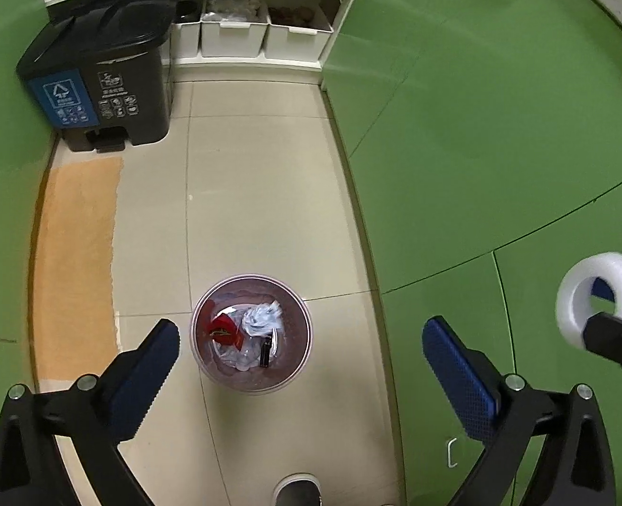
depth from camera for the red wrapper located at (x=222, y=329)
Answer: 59.4 centimeters
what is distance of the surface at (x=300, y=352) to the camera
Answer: 50.5 centimeters
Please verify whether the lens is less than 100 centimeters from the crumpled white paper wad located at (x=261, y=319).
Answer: Yes
